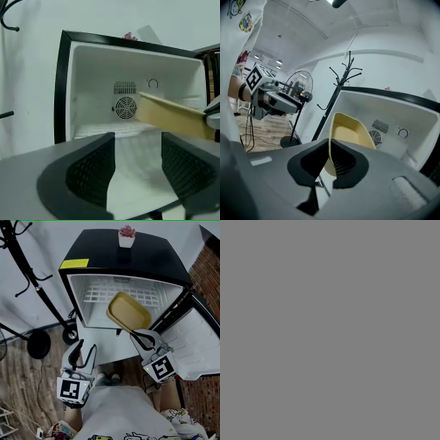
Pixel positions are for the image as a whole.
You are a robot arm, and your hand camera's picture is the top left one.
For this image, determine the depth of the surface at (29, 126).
24.3 inches
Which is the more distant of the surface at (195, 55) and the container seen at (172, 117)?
the surface at (195, 55)
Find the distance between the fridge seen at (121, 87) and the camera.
18.9 inches
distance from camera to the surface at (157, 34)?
34.2 inches
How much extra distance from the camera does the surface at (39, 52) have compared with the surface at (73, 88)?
12.2 inches
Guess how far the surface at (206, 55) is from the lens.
12.0 inches
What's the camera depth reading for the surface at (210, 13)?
21.5 inches
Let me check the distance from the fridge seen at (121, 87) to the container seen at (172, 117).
12.1 inches
